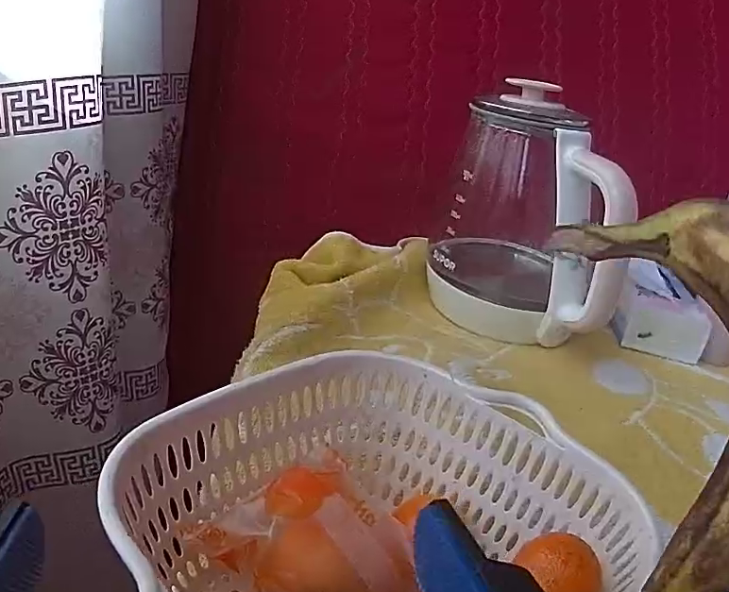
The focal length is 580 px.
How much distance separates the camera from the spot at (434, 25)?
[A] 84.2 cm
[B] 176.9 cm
A
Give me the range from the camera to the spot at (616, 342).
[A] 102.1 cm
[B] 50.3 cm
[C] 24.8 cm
B
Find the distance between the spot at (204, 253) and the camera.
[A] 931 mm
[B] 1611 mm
A
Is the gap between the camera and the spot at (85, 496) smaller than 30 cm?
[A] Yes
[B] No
B
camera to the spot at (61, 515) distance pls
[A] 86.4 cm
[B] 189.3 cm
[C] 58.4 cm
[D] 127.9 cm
C
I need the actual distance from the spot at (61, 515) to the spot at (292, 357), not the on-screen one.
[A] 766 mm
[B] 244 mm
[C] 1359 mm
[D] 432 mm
D
